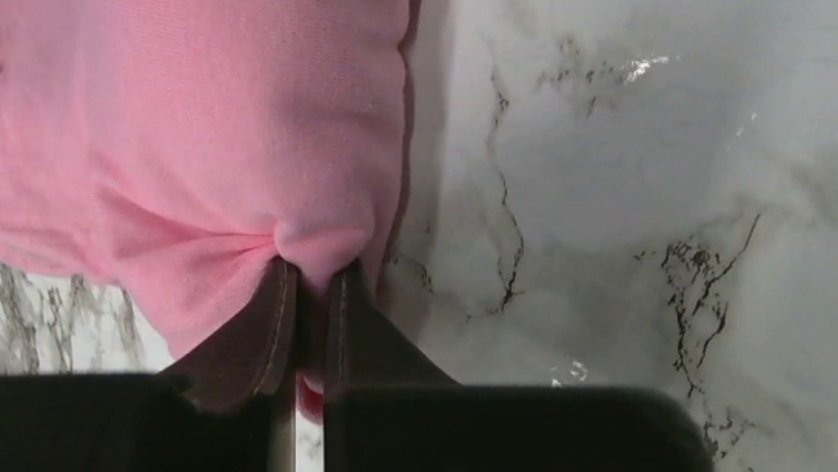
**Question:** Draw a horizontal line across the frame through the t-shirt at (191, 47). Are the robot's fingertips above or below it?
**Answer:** below

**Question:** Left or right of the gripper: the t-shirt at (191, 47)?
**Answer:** left

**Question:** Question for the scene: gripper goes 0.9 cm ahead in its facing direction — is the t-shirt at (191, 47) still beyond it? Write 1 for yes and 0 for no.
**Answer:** 1

